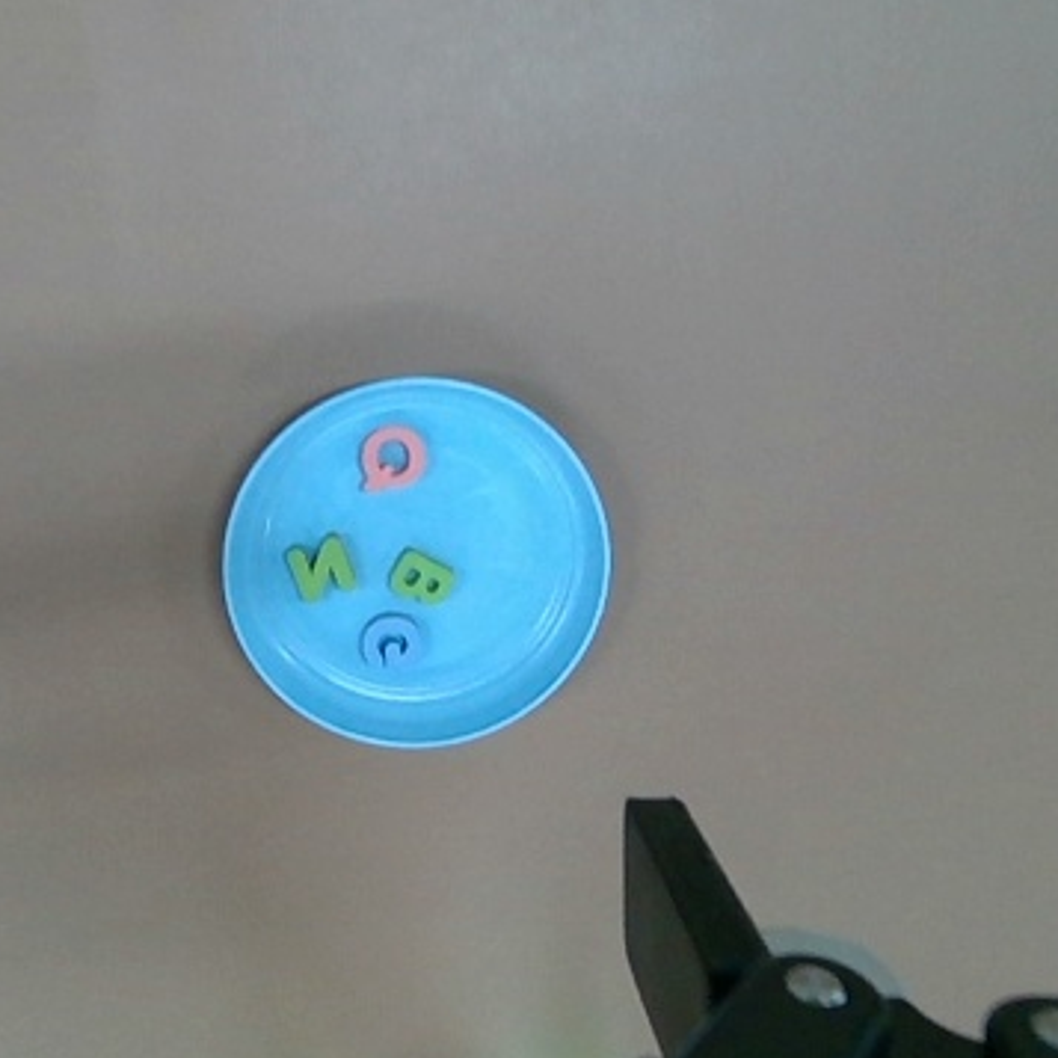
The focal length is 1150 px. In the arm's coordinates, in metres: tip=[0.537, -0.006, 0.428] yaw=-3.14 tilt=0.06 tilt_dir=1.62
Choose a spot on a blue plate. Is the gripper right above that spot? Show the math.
Blue plate: pixel (419, 546)
Where the gripper would land: (330, 369)
Error right in the picture ≈ 0.046 m
Error up in the picture ≈ -0.095 m
Picture right, in the arm's axes = (cos(yaw), sin(yaw)) = (cos(-3.14), sin(-3.14)) = (-1.000, -0.002)
Picture up, in the arm's axes = (-sin(yaw), cos(yaw)) = (0.002, -1.000)
Move = error right · picture right + error up · picture up = 0.046 · (-1.000, -0.002) + (-0.095) · (0.002, -1.000) = (-0.046, 0.095) m
Target = tip + move = (0.537, -0.006) + (-0.046, 0.095) = (0.491, 0.089) m
Length of the move = √((-0.046)² + 0.095²) = 0.106 m
Lined up (within 0.02 m)? 0.106 ≥ 0.02, so no
